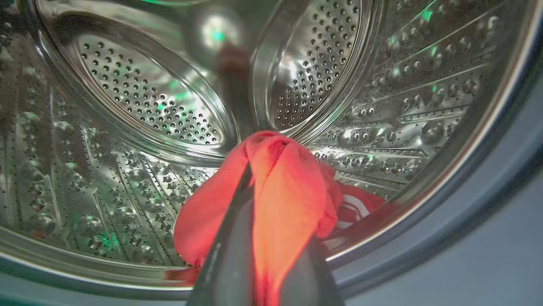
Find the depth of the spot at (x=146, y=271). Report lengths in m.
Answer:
Roughly 0.194m.
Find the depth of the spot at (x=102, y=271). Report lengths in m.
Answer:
Roughly 0.170m.
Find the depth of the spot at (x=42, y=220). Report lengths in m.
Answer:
Roughly 0.161m.
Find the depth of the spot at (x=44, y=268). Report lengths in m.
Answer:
Roughly 0.139m.
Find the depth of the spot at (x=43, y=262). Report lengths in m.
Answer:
Roughly 0.141m.
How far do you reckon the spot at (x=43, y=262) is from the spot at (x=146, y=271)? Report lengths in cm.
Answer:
Roughly 7.9cm.
